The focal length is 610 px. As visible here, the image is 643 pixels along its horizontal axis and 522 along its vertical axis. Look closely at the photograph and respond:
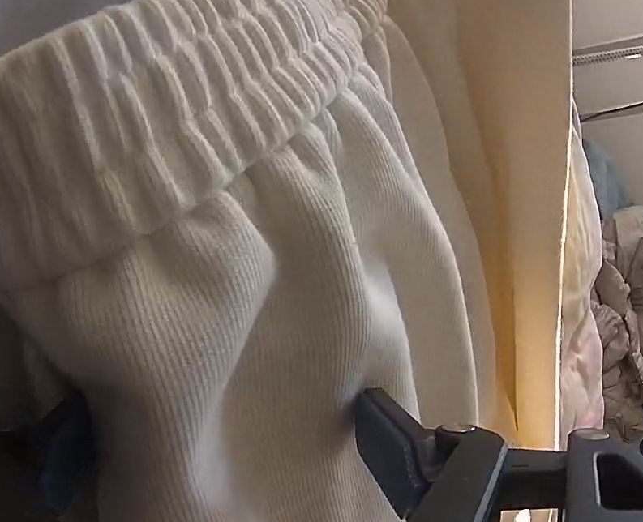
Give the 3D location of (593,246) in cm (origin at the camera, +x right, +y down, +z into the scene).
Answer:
(29.9, -1.5, 62.0)

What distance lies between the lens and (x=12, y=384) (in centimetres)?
10.6

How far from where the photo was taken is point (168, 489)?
0.100 metres

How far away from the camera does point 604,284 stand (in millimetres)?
1354

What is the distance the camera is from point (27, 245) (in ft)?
0.298

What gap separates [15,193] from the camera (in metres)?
0.089

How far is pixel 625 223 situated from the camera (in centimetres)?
141.2

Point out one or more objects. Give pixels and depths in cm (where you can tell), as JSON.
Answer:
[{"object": "cream cloth", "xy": [241, 328]}, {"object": "grey cloth", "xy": [638, 328], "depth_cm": 146.1}, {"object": "ribbed elastic waistband", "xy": [160, 93]}]

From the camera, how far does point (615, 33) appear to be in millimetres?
1503

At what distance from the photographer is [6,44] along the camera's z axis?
0.100m

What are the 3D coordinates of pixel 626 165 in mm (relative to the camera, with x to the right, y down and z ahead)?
(914, -273, 1631)
